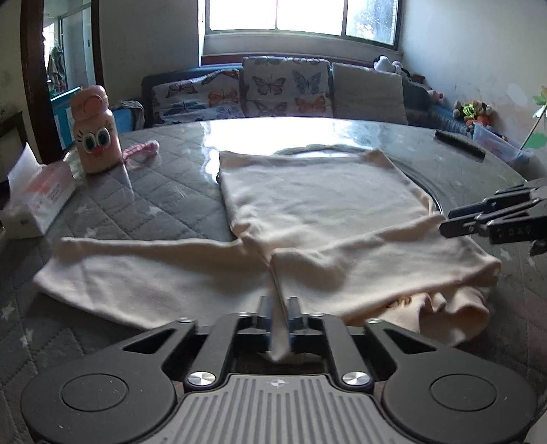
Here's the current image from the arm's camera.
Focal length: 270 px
camera range to the spot at pixel (286, 86) (cm):
162.6
depth reading for the spot at pixel (150, 261) (cm):
22.9
lens-to-spot at pixel (237, 253) distance (cm):
22.4
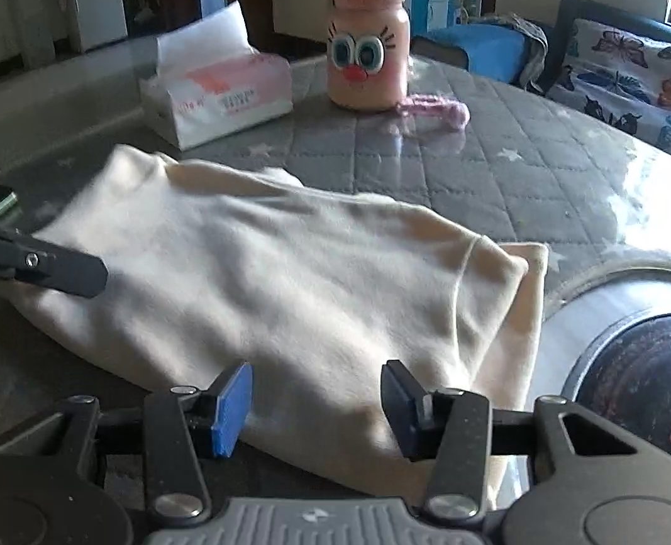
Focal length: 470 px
camera range to the spot at pixel (109, 289) (cm):
21.4
depth reading for the spot at pixel (429, 250) (cm):
23.8
lens-to-spot at pixel (180, 144) distance (cm):
36.8
